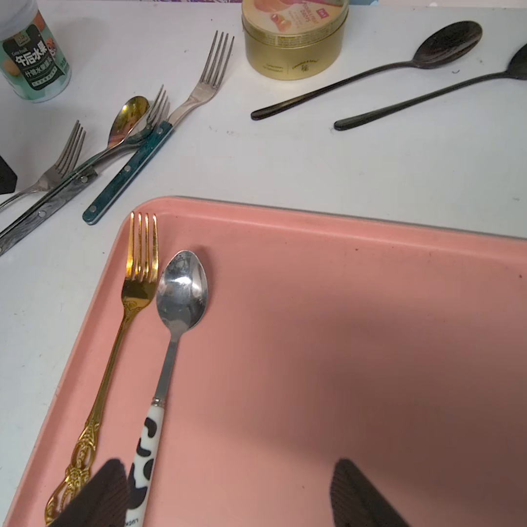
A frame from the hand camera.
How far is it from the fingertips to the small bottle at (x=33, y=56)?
The fingertips are 15.6 inches from the small bottle at (x=33, y=56).
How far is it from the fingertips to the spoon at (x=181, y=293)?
The fingertips are 5.8 inches from the spoon at (x=181, y=293).
